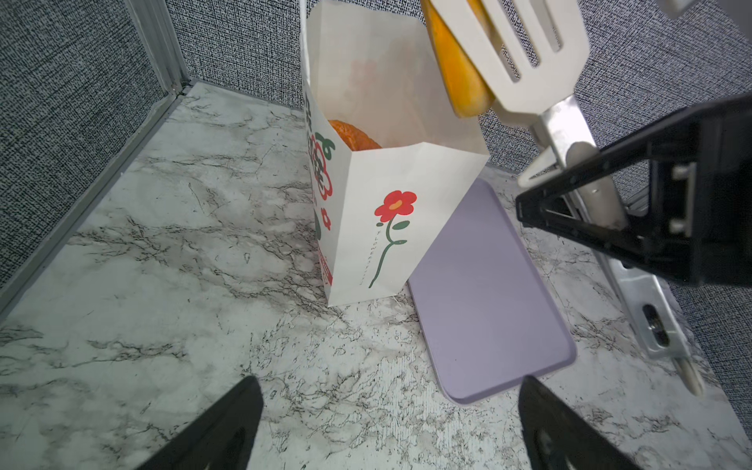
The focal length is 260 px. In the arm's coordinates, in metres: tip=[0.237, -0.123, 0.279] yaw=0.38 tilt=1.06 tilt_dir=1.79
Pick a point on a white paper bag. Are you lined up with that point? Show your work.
White paper bag: at (387, 194)
Where the gripper would land if lowered vertically: (321, 412)
Offset right in the picture ≈ 0.018 m
Offset up in the picture ≈ 0.138 m
Picture right, in the arm's axes = (cos(yaw), sin(yaw)) = (cos(0.38), sin(0.38)) = (0.929, 0.371)
Picture up, in the arm's axes = (-sin(yaw), cos(yaw)) = (-0.371, 0.929)
Move = offset right × picture right + offset up × picture up = 0.018 × (0.929, 0.371) + 0.138 × (-0.371, 0.929) = (-0.034, 0.135) m
Target = tip + move = (0.237, -0.123) + (-0.034, 0.135) = (0.203, 0.012) m
Length of the move = √((-0.034)² + 0.135²) = 0.139 m
Lined up (within 0.02 m)? 0.139 ≥ 0.02, so no
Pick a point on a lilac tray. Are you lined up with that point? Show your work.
Lilac tray: at (492, 324)
Where the gripper would land if lowered vertically: (321, 412)
Offset right in the picture ≈ 0.262 m
Offset up in the picture ≈ 0.116 m
Picture right, in the arm's axes = (cos(yaw), sin(yaw)) = (cos(0.38), sin(0.38)) = (0.929, 0.371)
Picture up, in the arm's axes = (-sin(yaw), cos(yaw)) = (-0.371, 0.929)
Move = offset right × picture right + offset up × picture up = 0.262 × (0.929, 0.371) + 0.116 × (-0.371, 0.929) = (0.200, 0.205) m
Target = tip + move = (0.237, -0.123) + (0.200, 0.205) = (0.437, 0.082) m
Length of the move = √(0.200² + 0.205²) = 0.286 m
Lined up (within 0.02 m)? 0.286 ≥ 0.02, so no
